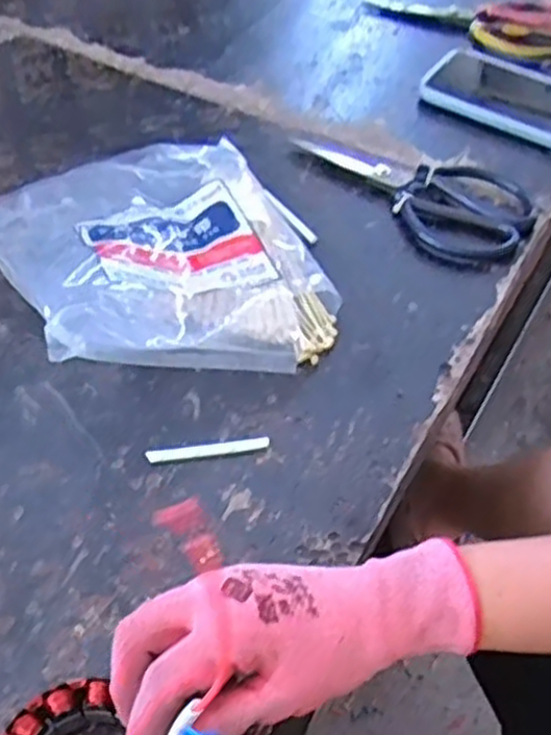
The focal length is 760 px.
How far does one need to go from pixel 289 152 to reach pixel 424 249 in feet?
0.48

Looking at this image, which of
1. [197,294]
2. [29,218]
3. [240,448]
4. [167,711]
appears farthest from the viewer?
[29,218]

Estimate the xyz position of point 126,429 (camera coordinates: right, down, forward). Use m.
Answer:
(-0.093, 0.042, 0.477)

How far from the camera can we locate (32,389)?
498mm

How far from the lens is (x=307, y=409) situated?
491 mm

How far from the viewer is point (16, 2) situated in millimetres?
813

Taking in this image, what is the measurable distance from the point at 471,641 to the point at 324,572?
0.234 feet

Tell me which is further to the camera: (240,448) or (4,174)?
(4,174)

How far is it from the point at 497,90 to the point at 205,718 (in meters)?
0.60

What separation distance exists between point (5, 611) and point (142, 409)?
6.04 inches

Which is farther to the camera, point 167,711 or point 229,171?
point 229,171

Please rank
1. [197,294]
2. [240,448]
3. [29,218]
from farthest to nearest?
[29,218] → [197,294] → [240,448]

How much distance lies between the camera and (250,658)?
0.961ft

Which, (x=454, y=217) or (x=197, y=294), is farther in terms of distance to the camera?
(x=454, y=217)

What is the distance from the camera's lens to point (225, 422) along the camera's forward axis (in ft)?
1.58

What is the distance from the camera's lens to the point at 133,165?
2.102 feet

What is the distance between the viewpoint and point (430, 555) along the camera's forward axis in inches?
13.11

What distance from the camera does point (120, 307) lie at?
459 millimetres

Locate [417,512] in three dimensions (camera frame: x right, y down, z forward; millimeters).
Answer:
(152, 161, 810)

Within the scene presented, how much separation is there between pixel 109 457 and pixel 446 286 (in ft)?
0.88

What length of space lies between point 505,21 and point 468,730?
753 millimetres

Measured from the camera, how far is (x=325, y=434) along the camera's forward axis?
47.6 centimetres

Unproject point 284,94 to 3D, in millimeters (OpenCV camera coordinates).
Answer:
(7, -219, 727)
